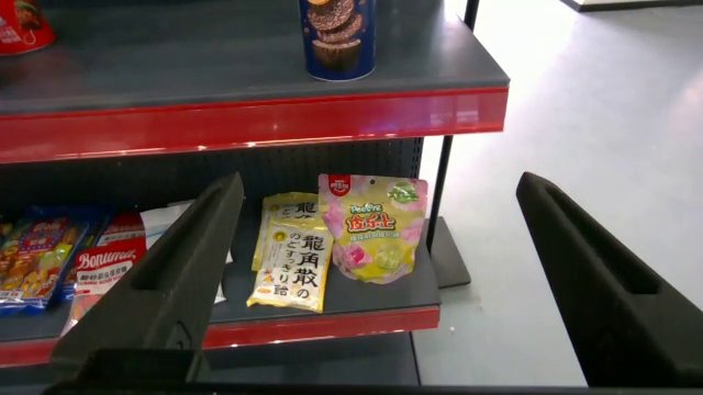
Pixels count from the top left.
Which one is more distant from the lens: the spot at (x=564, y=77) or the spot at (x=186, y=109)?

The spot at (x=564, y=77).

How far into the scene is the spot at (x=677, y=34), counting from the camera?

8.4 feet.

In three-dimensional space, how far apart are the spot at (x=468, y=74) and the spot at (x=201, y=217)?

1.0 feet.

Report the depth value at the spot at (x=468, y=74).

1.1 feet.

